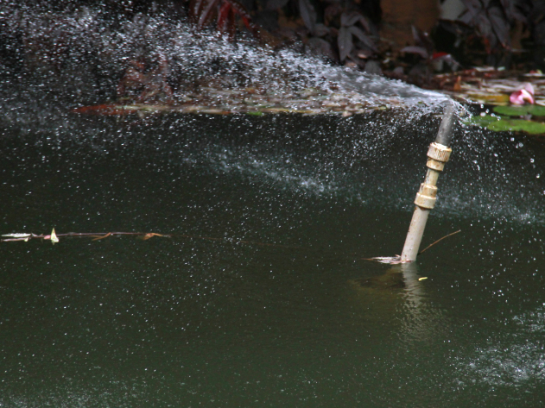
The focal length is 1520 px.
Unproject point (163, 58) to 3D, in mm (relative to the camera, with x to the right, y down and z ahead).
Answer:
(-597, -800, 8335)

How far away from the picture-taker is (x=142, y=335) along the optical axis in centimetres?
371

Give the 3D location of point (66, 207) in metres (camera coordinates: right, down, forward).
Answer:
(-0.71, 0.01, 5.26)

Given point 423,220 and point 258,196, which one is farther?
point 258,196

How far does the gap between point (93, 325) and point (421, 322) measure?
0.83 m

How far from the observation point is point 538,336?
3828mm

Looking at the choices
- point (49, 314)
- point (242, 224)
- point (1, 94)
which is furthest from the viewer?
point (1, 94)

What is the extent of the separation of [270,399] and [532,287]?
1.36m

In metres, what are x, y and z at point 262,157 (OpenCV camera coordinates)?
(-0.04, -0.20, 6.53)

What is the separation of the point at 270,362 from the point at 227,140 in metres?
3.53

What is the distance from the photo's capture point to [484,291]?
4.29m

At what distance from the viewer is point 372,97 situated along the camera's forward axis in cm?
848

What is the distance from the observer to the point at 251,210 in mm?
5337

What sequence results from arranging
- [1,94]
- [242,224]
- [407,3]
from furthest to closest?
1. [407,3]
2. [1,94]
3. [242,224]

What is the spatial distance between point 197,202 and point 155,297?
53.3 inches

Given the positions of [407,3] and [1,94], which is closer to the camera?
[1,94]

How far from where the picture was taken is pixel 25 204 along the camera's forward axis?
5.28 metres

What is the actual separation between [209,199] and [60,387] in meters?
2.27

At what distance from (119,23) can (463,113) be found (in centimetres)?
225

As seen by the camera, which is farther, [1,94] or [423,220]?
[1,94]

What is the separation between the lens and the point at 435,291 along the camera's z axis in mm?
4249

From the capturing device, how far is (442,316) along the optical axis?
3.98 meters

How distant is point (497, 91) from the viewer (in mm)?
8674
